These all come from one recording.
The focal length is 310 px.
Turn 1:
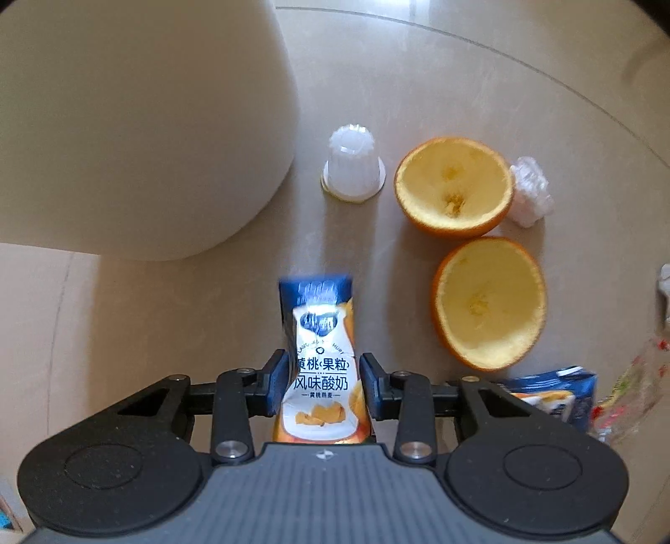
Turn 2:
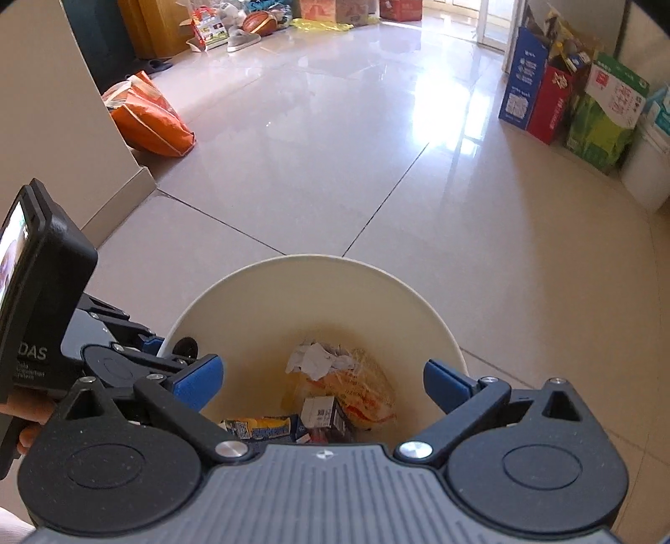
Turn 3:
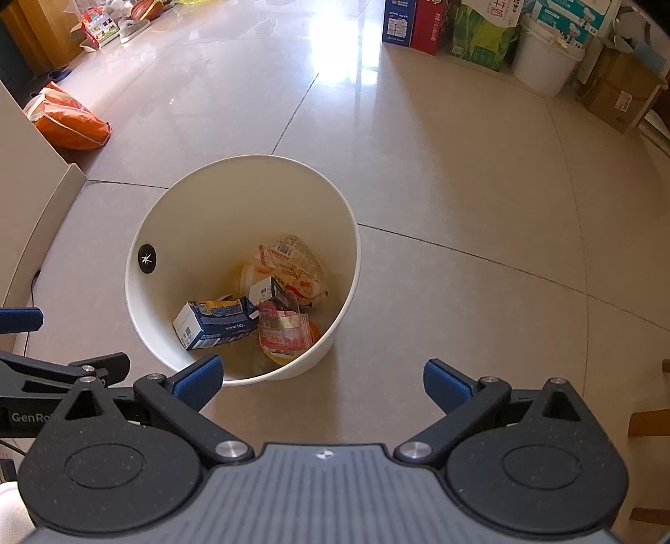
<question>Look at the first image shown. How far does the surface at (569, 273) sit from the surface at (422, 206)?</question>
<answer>The distance from the surface at (422, 206) to the surface at (569, 273) is 14.2 cm.</answer>
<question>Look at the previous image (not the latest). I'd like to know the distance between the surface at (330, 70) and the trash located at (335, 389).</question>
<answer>Between the surface at (330, 70) and the trash located at (335, 389), the distance is 119.9 cm.</answer>
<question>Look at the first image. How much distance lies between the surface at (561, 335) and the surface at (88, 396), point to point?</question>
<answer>The distance separating the surface at (561, 335) and the surface at (88, 396) is roughly 45.7 cm.</answer>
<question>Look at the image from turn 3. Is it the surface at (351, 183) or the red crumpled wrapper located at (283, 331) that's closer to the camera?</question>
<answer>In the depth comparison of the surface at (351, 183) and the red crumpled wrapper located at (283, 331), the closer one is the red crumpled wrapper located at (283, 331).</answer>
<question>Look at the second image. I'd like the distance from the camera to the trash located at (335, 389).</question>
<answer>Measured from the camera, the trash located at (335, 389) is 36.9 cm away.</answer>
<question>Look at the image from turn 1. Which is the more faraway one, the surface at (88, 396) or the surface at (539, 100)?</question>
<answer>Between the surface at (88, 396) and the surface at (539, 100), the one lying at greater depth is the surface at (88, 396).</answer>
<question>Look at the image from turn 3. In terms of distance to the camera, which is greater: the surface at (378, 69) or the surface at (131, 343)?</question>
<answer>Depth comparison of the surface at (378, 69) and the surface at (131, 343): the farther is the surface at (378, 69).</answer>
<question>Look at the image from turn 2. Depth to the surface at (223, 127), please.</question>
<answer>The surface at (223, 127) sits 87.6 cm from the camera.</answer>
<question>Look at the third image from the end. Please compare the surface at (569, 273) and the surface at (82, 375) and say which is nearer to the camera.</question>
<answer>Out of the surface at (569, 273) and the surface at (82, 375), closest to the camera is the surface at (569, 273).</answer>
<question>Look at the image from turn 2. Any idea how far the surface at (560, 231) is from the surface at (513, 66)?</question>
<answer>Measured point to point, the surface at (560, 231) and the surface at (513, 66) are 54.4 cm apart.</answer>
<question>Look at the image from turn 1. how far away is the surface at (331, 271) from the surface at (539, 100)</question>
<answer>A straight line from the surface at (539, 100) to the surface at (331, 271) would be 27.5 cm long.</answer>
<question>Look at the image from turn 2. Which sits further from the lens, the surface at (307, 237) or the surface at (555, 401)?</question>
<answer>Out of the surface at (555, 401) and the surface at (307, 237), the one further from the camera is the surface at (307, 237).</answer>
